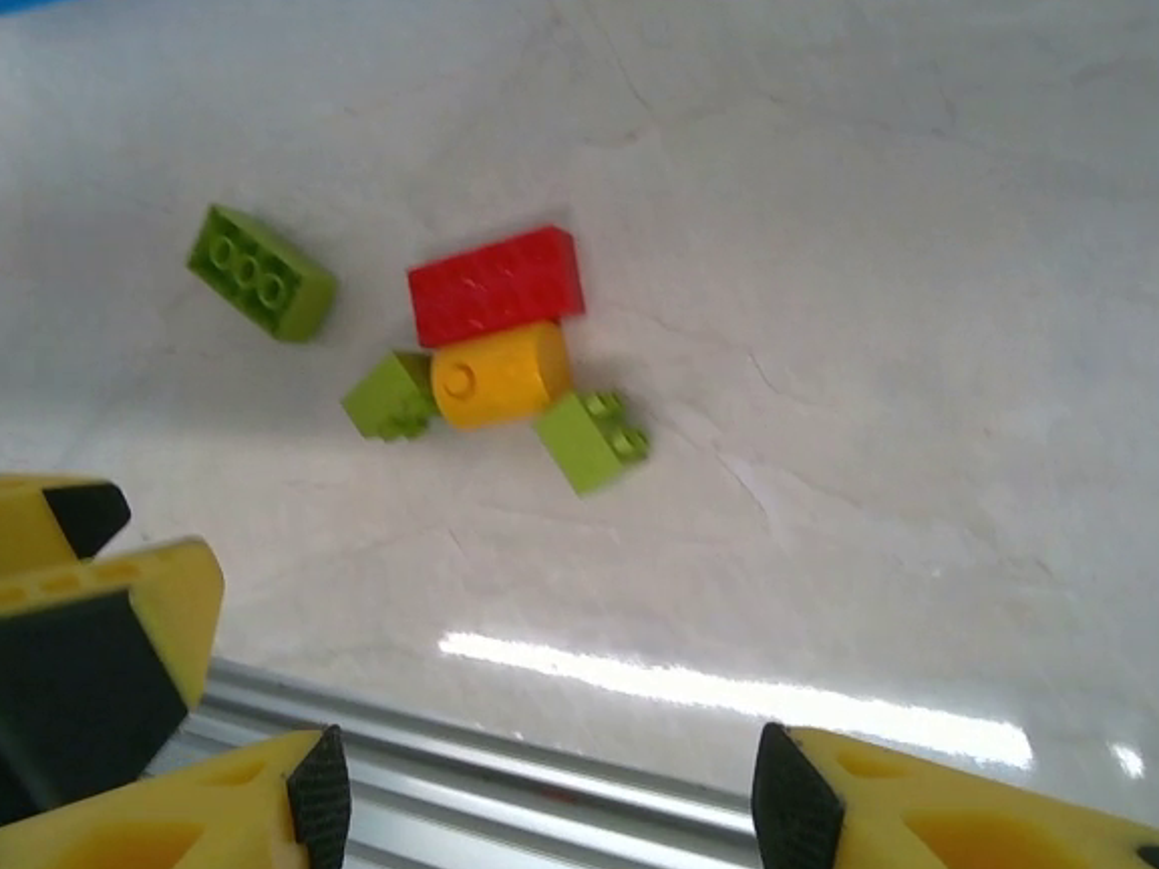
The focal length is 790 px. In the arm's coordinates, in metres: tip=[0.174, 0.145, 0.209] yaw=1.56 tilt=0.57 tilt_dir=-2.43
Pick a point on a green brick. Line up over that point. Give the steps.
Green brick: at (244, 258)
Going straight down, the gripper lands at: (772, 549)
Offset right in the image ≈ -0.214 m
Offset up in the image ≈ 0.120 m
Image right, in the arm's axes = (cos(yaw), sin(yaw)) = (cos(1.56), sin(1.56)) = (0.011, 1.000)
Image up, in the arm's axes = (-sin(yaw), cos(yaw)) = (-1.000, 0.011)
Move = offset right × image right + offset up × image up = -0.214 × (0.011, 1.000) + 0.120 × (-1.000, 0.011) = (-0.122, -0.213) m
New position = tip + move = (0.174, 0.145) + (-0.122, -0.213) = (0.052, -0.068) m
Length of the move = √((-0.122)² + (-0.213)²) = 0.245 m
Lined up before the move (within 0.02 m)? 0.245 ≥ 0.02, so no
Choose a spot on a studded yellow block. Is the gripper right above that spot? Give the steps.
Studded yellow block: at (502, 377)
Going straight down, the gripper lands at: (772, 549)
Offset right in the image ≈ -0.089 m
Offset up in the image ≈ 0.062 m
Image right, in the arm's axes = (cos(yaw), sin(yaw)) = (cos(1.56), sin(1.56)) = (0.011, 1.000)
Image up, in the arm's axes = (-sin(yaw), cos(yaw)) = (-1.000, 0.011)
Move = offset right × image right + offset up × image up = -0.089 × (0.011, 1.000) + 0.062 × (-1.000, 0.011) = (-0.063, -0.088) m
New position = tip + move = (0.174, 0.145) + (-0.063, -0.088) = (0.111, 0.057) m
Length of the move = √((-0.063)² + (-0.088)²) = 0.108 m
Lined up (within 0.02 m)? 0.108 ≥ 0.02, so no
